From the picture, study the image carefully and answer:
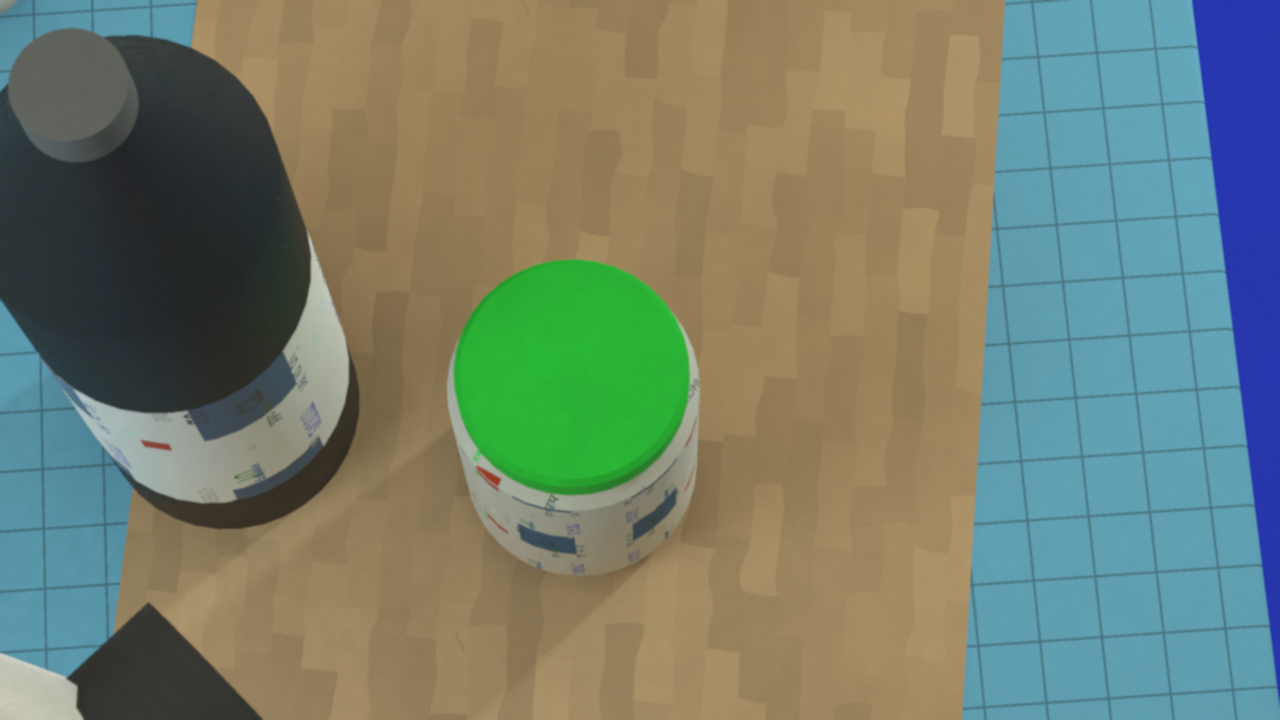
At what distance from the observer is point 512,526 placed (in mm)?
1025

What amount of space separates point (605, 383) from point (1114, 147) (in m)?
0.246

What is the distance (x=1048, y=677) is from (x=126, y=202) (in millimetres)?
391

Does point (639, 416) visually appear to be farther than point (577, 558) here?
No

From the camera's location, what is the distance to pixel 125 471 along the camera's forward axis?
1046mm

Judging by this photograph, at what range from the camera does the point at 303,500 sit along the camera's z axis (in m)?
1.079

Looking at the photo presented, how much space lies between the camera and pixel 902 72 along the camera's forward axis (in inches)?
44.30

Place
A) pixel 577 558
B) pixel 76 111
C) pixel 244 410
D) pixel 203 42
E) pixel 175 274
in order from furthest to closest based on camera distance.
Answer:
1. pixel 203 42
2. pixel 577 558
3. pixel 244 410
4. pixel 175 274
5. pixel 76 111

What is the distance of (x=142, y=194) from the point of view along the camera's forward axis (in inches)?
32.50

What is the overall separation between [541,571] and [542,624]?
18 millimetres

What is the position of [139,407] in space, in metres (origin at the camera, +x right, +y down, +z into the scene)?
(-0.145, 0.014, 0.927)

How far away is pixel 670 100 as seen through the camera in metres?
1.123

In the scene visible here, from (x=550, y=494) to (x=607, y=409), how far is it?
0.033 metres

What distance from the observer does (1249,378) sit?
1.967 meters

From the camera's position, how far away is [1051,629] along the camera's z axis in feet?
3.516

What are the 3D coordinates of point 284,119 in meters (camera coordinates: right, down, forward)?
(-0.125, -0.084, 1.122)

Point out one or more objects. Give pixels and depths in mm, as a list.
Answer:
- jar (576,416): 964 mm

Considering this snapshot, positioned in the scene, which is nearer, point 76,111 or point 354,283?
point 76,111
